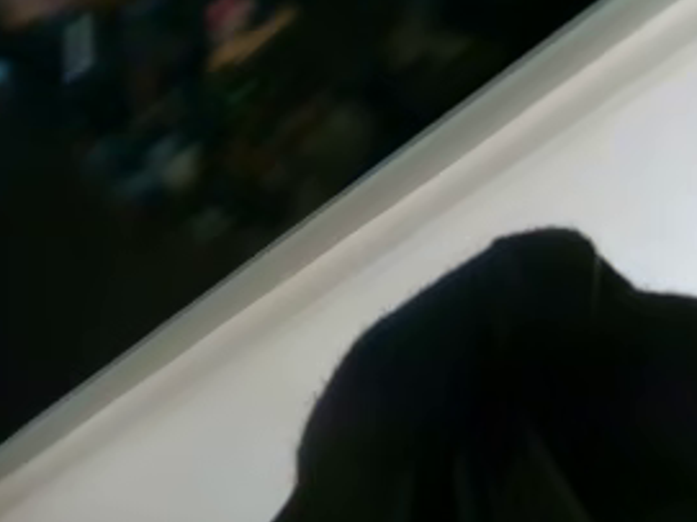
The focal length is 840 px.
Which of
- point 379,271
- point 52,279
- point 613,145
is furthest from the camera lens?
point 52,279

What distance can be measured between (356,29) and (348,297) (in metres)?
1.744

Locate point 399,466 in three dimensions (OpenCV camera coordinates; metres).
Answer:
(0.005, 0.017, 0.071)

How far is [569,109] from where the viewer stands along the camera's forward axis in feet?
1.553

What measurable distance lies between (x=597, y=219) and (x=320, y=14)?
1.878m

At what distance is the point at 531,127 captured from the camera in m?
0.481

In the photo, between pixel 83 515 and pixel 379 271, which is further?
pixel 83 515

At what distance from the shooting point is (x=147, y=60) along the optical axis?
8.488 ft

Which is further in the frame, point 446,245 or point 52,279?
point 52,279

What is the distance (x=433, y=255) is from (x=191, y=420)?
243mm

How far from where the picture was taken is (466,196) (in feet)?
1.702

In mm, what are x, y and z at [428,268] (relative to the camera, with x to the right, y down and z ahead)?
(55, 4, 559)

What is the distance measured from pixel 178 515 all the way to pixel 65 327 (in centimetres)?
72.2

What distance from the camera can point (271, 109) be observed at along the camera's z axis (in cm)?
233.7

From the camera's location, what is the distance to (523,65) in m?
0.475

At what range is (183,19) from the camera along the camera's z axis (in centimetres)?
254.1

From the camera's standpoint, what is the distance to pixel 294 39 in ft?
7.537

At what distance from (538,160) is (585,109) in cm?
4.4

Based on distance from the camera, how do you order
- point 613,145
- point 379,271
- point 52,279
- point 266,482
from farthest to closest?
point 52,279 → point 266,482 → point 379,271 → point 613,145

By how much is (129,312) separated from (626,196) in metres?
1.166

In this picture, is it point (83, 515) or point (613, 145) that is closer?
point (613, 145)

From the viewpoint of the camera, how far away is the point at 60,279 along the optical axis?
1.449 metres

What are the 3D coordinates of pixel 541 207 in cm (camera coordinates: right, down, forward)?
(12.4, -3.5, 52.3)
